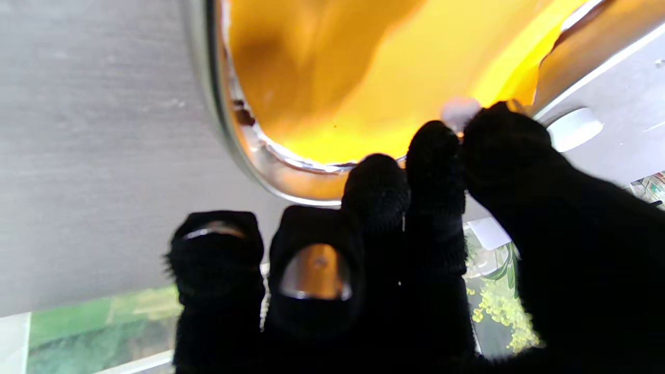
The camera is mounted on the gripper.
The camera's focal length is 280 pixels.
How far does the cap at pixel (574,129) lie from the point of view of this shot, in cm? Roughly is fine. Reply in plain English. From the viewpoint of this photo, the cap at pixel (574,129) is 18 centimeters away.
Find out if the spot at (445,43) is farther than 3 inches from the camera Yes.
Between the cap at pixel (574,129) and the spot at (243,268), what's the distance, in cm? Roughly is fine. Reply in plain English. The real-world distance between the cap at pixel (574,129) and the spot at (243,268) is approximately 21 centimeters.
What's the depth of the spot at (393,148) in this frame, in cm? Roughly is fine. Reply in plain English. Seen from the camera, the spot at (393,148) lies at a depth of 16 centimeters.
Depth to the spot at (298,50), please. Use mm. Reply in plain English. Looking through the camera, the spot at (298,50) is about 79 millimeters away.
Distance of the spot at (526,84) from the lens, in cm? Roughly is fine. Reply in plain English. The range from the camera to the spot at (526,84) is 13 centimeters.
